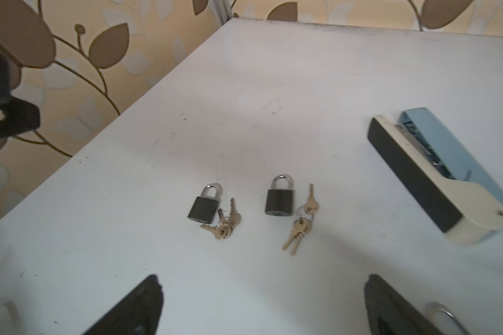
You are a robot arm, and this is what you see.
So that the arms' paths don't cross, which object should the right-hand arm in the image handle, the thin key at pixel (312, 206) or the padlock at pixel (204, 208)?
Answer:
The thin key.
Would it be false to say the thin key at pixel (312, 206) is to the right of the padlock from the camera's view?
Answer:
No.
